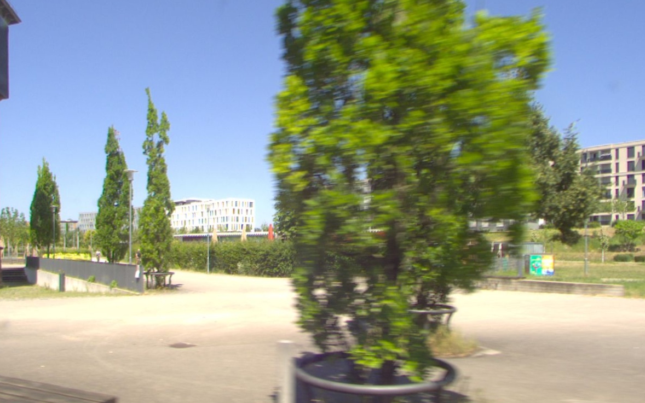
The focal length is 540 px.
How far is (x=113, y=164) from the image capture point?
24.9 m

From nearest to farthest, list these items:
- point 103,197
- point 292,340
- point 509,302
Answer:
point 292,340, point 509,302, point 103,197

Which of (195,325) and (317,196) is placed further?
(195,325)

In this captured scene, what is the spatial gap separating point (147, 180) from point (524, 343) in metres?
14.8

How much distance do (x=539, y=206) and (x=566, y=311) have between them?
427 inches

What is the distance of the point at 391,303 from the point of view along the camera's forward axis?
343 centimetres

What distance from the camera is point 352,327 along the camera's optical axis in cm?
423

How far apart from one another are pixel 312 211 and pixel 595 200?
1847 centimetres

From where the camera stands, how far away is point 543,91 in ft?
13.7

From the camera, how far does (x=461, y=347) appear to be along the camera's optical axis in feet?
26.7

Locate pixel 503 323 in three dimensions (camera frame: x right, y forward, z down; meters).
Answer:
(3.76, 11.51, 2.47)

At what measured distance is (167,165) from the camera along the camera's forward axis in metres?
20.1

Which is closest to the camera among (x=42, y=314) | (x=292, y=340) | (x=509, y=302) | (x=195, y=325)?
(x=292, y=340)

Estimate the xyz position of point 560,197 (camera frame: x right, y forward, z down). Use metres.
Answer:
(8.55, 20.45, -0.10)

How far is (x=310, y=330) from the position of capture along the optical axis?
1066cm

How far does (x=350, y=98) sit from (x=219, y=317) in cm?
989

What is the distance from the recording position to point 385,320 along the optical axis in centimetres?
352

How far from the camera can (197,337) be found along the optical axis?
10.00m

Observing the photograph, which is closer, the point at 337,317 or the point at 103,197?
the point at 337,317

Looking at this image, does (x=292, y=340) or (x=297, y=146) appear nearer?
(x=297, y=146)

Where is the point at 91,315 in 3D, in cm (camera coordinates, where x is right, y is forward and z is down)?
(-559, 1241, 265)

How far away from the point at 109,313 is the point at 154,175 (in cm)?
756

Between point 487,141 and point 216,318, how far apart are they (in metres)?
10.3
